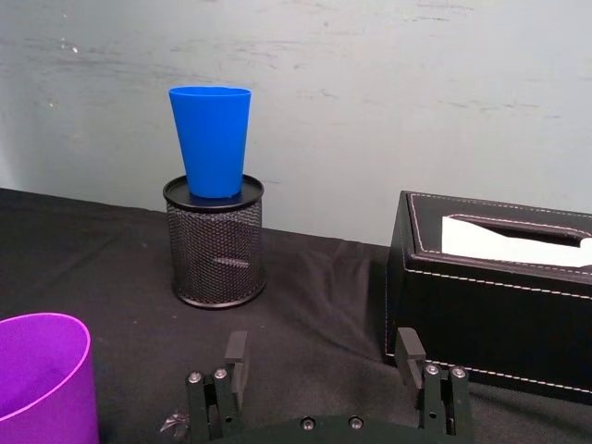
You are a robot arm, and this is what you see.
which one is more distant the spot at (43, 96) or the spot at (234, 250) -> spot at (43, 96)
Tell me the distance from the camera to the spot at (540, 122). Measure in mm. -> 614
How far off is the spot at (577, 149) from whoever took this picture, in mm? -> 621
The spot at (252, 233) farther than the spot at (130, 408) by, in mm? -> 77
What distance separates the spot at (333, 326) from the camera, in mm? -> 304
